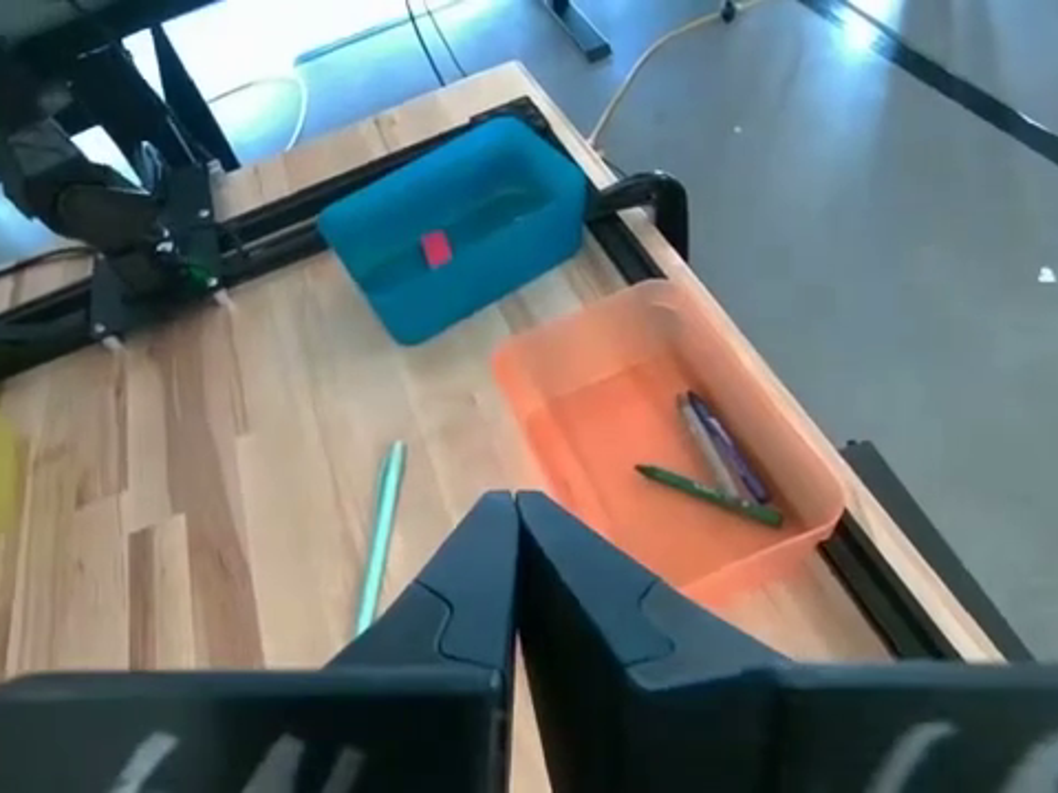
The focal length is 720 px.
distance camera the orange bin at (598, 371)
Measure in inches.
around 19.1 inches

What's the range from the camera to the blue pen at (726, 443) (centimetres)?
around 42.9 centimetres

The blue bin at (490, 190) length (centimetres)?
around 20.2 centimetres

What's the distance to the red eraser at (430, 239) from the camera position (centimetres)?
around 61.4 centimetres

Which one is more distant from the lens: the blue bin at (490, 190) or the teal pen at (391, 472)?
the blue bin

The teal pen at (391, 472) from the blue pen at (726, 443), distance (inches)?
around 8.4 inches

